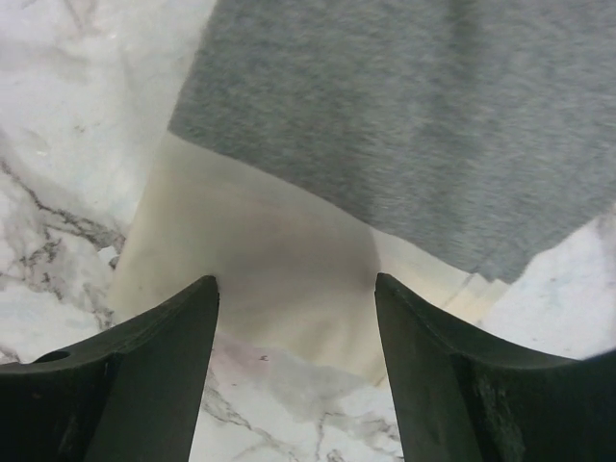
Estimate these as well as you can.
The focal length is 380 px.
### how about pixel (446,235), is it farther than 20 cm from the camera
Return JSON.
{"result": false}

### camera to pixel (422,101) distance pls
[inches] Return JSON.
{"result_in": 5.2}

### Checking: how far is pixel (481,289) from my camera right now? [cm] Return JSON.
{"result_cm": 17.3}

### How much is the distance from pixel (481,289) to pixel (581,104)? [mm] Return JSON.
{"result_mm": 85}

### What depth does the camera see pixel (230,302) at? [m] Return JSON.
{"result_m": 0.158}

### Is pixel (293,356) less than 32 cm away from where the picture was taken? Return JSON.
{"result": true}

